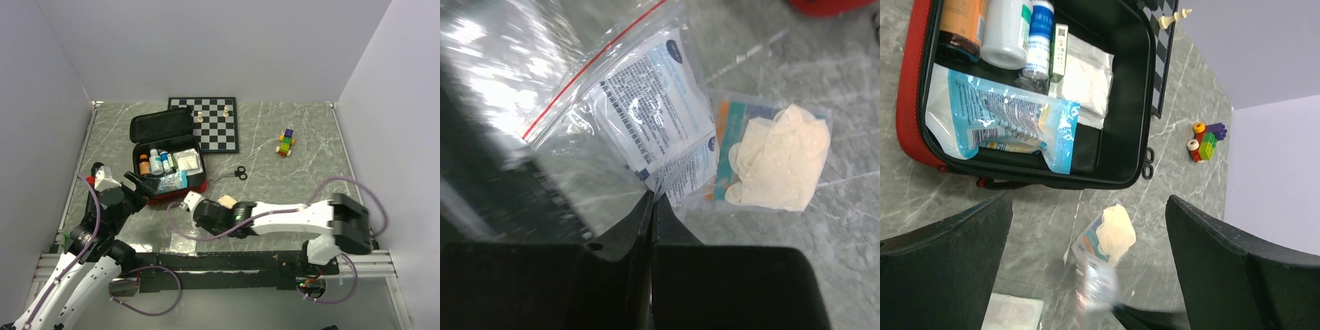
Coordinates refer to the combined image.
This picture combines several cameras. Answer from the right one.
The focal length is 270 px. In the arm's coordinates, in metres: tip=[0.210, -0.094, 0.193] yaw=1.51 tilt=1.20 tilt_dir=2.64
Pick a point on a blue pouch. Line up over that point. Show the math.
Blue pouch: pixel (1007, 120)
Where the gripper would land: (957, 196)
Gap right in the image ≈ 0.025 m
Gap up in the image ≈ 0.077 m
Image right, in the arm's axes = (cos(yaw), sin(yaw)) = (cos(1.51), sin(1.51)) = (0.061, 0.998)
Image up, in the arm's axes = (-sin(yaw), cos(yaw)) = (-0.998, 0.061)
Move = gap right × image right + gap up × image up = 0.025 × (0.061, 0.998) + 0.077 × (-0.998, 0.061) = (-0.075, 0.030) m
New position = tip + move = (0.210, -0.094) + (-0.075, 0.030) = (0.135, -0.064) m
Distance to move = √((-0.075)² + 0.030²) = 0.081 m
Lined up before the move (within 0.02 m)? 0.081 ≥ 0.02, so no
